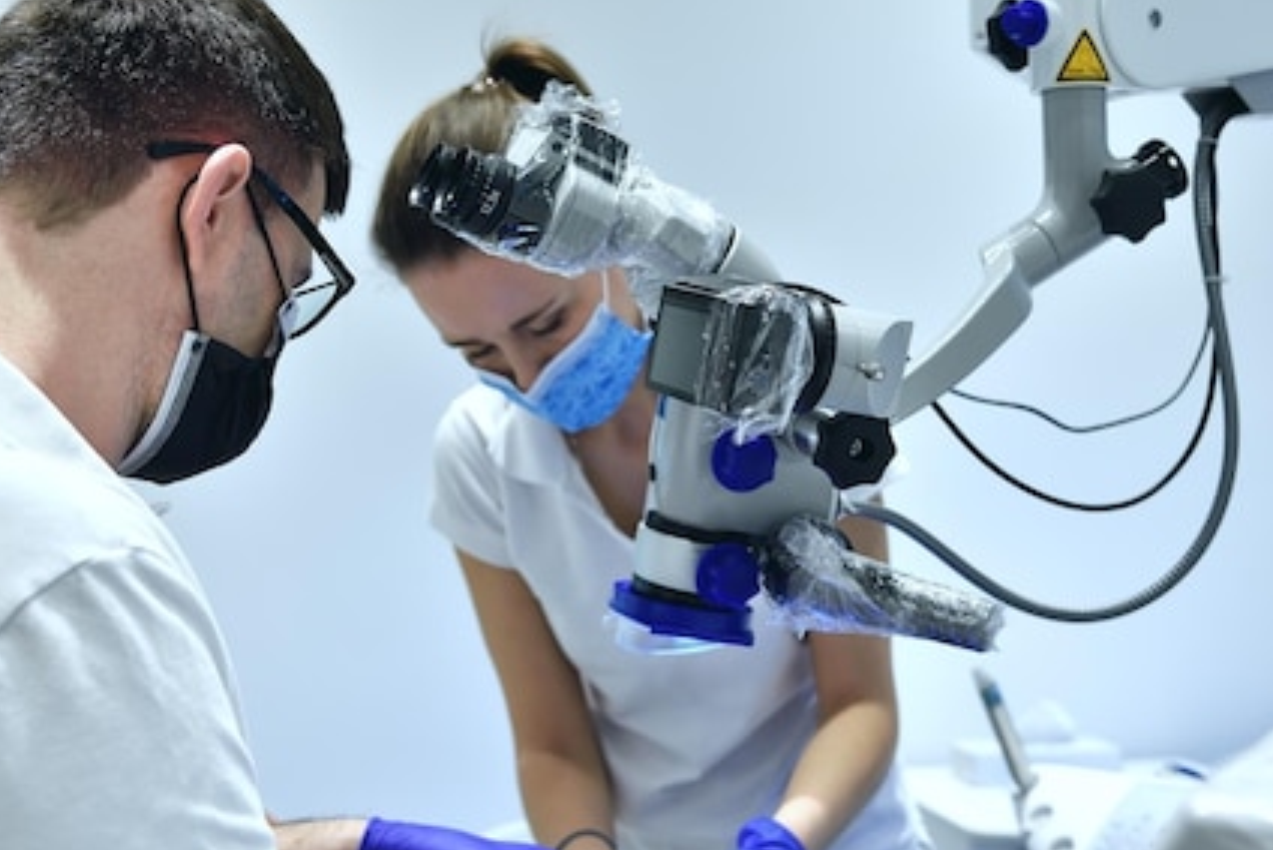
| closer one (the black face mask located at x=202, y=412, the blue surgical mask located at x=583, y=373) | the black face mask |
